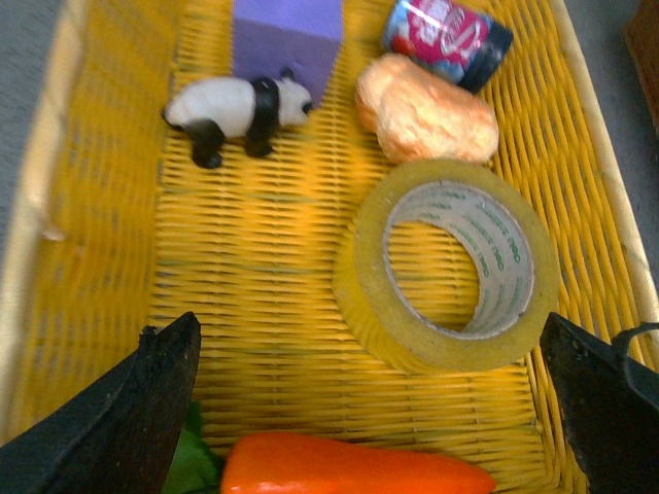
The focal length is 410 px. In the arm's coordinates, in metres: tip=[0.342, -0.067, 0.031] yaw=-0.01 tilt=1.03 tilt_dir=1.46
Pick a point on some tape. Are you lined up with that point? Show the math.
Tape: at (450, 266)
Where the gripper would land if it went straight down: (299, 403)
Error right in the image ≈ 0.089 m
Error up in the image ≈ 0.084 m
Image right, in the arm's axes = (cos(yaw), sin(yaw)) = (cos(-0.01), sin(-0.01)) = (1.000, -0.010)
Image up, in the arm's axes = (-sin(yaw), cos(yaw)) = (0.010, 1.000)
Move = error right × image right + error up × image up = 0.089 × (1.000, -0.010) + 0.084 × (0.010, 1.000) = (0.090, 0.083) m
Goal = tip + move = (0.342, -0.067) + (0.090, 0.083) = (0.432, 0.016) m
Distance to move = √(0.090² + 0.083²) = 0.122 m
Lined up (within 0.02 m)? 0.122 ≥ 0.02, so no
